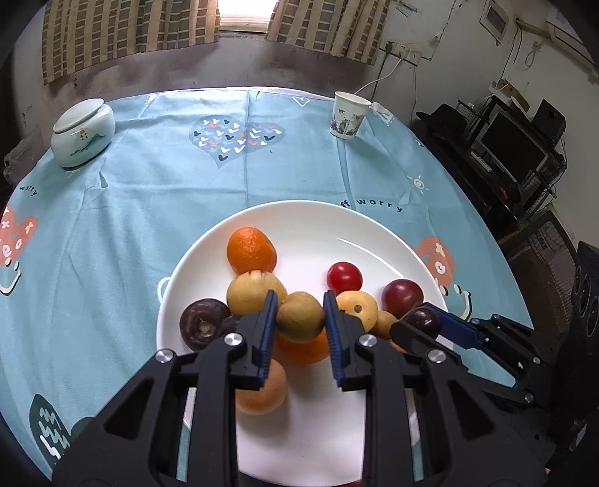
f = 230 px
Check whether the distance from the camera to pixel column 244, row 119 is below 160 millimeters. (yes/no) No
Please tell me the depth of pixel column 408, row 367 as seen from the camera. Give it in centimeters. 6.6 centimeters
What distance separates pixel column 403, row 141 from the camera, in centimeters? 45.5 centimeters
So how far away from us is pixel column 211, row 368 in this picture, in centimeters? 6.0 centimeters
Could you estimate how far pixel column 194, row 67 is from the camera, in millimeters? 699 millimeters
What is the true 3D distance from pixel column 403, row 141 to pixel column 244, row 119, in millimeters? 349 millimeters
